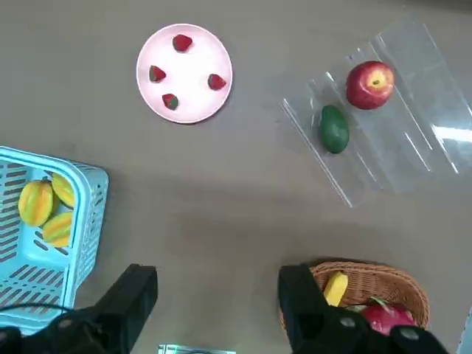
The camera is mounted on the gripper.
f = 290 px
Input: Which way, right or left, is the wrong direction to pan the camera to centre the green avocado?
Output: Left.
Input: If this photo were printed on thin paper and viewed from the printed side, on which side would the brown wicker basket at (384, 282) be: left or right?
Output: Right.
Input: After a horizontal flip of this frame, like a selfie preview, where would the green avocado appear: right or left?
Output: Left.
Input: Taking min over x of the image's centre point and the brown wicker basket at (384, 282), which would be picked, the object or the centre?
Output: The centre.
